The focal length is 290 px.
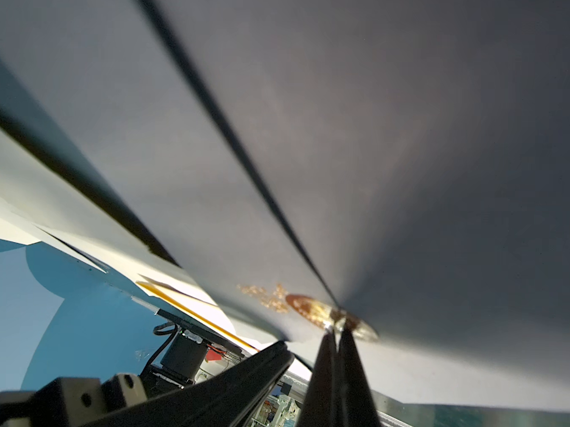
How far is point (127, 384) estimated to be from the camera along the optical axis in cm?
17.3

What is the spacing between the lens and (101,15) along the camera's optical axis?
0.127 feet

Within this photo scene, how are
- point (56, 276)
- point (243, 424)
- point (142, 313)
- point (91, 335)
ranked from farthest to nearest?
1. point (142, 313)
2. point (91, 335)
3. point (56, 276)
4. point (243, 424)

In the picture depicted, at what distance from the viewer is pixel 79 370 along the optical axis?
0.77 meters

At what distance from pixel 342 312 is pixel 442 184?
6.2 cm

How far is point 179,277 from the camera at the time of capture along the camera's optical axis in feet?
0.52

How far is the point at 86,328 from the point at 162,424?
0.79 metres

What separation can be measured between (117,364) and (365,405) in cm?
92.9

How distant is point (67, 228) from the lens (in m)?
0.18

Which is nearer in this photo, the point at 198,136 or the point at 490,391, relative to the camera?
the point at 198,136

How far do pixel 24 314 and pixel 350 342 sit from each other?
79.0 cm

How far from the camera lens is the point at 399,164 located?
3.2 centimetres

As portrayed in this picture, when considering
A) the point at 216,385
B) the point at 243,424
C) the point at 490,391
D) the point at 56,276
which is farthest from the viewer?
the point at 56,276

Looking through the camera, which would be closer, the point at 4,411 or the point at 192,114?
the point at 192,114

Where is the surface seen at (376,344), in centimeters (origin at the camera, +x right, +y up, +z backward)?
(3.2, -4.1, -9.6)

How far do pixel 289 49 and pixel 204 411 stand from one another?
119 millimetres

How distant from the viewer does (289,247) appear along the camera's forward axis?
67mm

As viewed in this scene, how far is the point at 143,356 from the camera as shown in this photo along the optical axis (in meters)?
0.89

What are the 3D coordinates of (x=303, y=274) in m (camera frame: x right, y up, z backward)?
(0.006, -0.014, -0.075)

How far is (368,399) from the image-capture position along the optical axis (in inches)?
2.80

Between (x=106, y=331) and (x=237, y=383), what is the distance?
80.4cm

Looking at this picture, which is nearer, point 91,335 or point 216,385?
point 216,385

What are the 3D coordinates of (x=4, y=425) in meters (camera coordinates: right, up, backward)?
(-0.096, -0.069, -0.125)
